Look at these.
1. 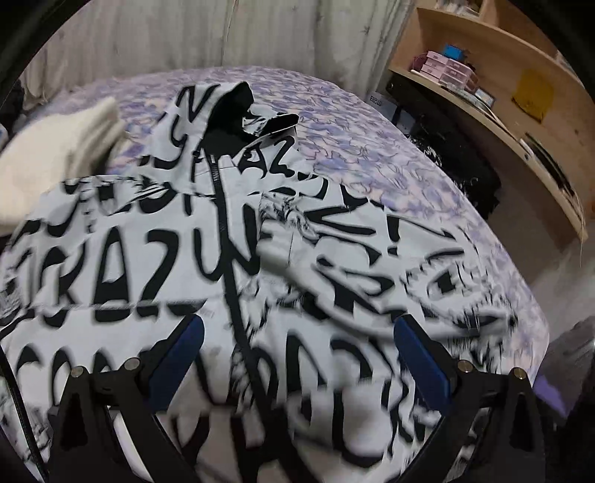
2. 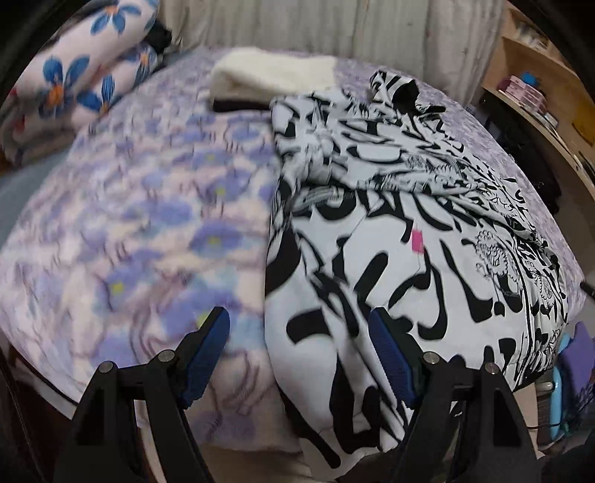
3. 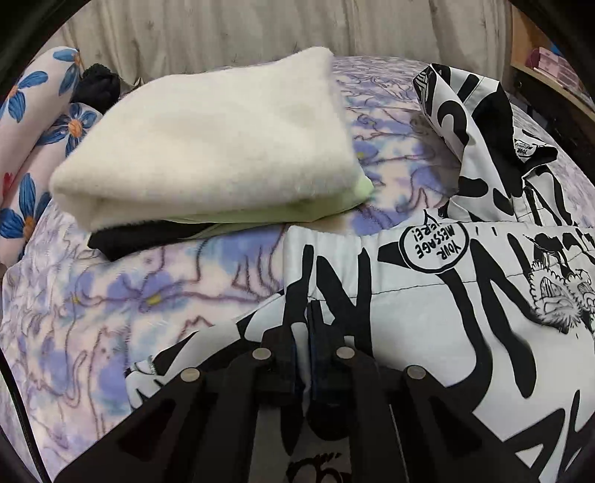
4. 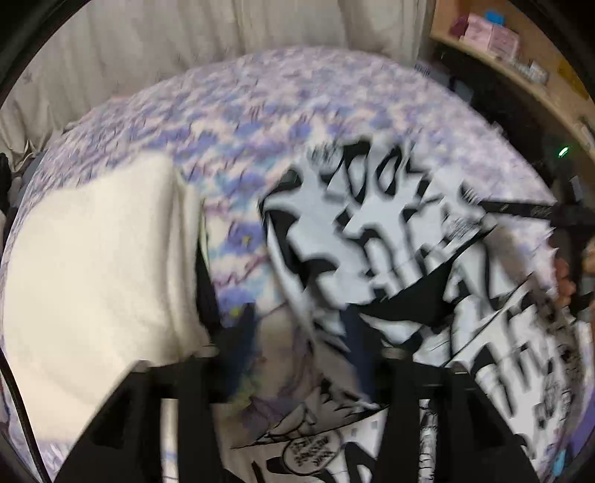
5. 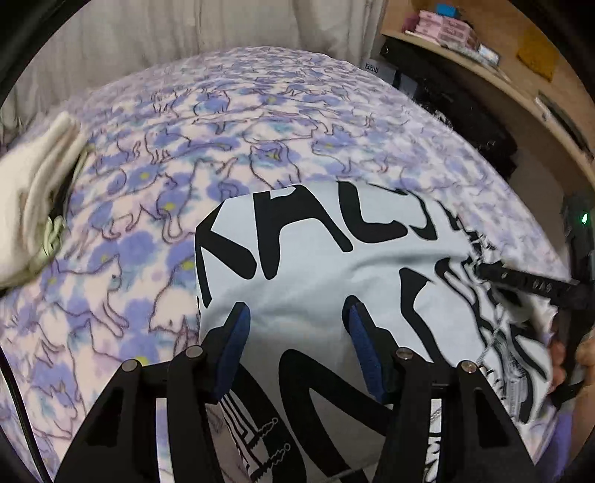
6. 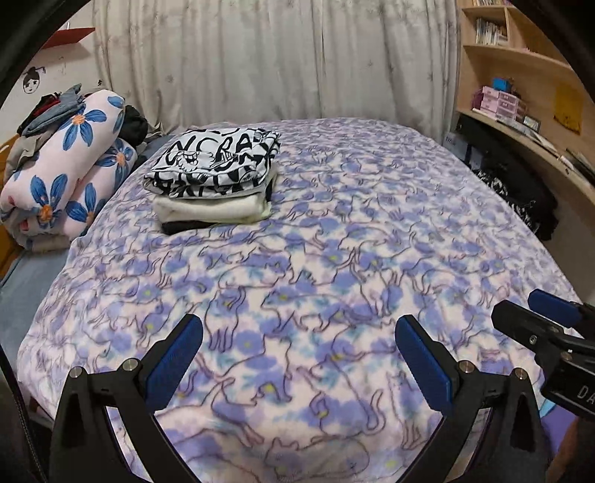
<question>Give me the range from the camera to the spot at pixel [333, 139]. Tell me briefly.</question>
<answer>34.6 in.</answer>
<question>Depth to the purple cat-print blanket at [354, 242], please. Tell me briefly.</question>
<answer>17.7 in, roughly.</answer>
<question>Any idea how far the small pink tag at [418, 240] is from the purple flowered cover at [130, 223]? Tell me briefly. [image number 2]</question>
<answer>It comes to 12.2 in.</answer>
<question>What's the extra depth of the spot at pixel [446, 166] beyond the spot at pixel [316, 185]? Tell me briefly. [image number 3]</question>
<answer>About 2.8 in further away.</answer>
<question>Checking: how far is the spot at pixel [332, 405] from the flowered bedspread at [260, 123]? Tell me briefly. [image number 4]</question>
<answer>About 15.6 in, straight-line.</answer>
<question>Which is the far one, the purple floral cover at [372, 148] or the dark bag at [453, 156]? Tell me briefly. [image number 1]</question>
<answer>The dark bag, I'd say.</answer>
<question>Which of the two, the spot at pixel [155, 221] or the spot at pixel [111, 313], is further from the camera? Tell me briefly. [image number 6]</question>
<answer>The spot at pixel [155, 221] is further.</answer>
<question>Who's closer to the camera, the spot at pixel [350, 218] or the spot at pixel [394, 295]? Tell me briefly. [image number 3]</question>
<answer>the spot at pixel [394, 295]</answer>
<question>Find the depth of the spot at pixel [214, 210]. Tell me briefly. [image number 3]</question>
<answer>Maybe 5.5 in.</answer>
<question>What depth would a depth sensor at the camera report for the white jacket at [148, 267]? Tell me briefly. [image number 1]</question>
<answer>7.8 in or so.</answer>
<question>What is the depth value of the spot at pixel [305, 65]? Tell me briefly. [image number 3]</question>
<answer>The depth is 6.8 in.</answer>
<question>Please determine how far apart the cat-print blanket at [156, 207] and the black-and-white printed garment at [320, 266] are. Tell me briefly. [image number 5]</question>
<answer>Estimated: 7.3 in.</answer>
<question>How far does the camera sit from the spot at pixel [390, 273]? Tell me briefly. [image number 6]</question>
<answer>Around 15.1 in.</answer>
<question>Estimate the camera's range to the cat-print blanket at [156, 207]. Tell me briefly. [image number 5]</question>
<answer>Maybe 8.1 in.</answer>
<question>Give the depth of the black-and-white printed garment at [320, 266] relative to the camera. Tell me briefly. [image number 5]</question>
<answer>Around 5.4 in.</answer>
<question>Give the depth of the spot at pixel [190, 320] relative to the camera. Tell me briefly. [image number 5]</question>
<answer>Its depth is about 6.1 in.</answer>
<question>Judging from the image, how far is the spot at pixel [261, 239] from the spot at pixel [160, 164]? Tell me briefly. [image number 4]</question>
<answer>The distance is about 5.0 in.</answer>
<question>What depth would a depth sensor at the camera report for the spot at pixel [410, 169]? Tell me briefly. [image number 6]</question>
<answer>Somewhere near 27.6 in.</answer>
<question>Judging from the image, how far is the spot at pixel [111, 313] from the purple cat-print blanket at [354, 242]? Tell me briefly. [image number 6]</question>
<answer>Straight line: 19.5 in.</answer>
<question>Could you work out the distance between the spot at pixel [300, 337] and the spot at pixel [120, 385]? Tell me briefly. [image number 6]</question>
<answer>About 10.5 in, straight-line.</answer>
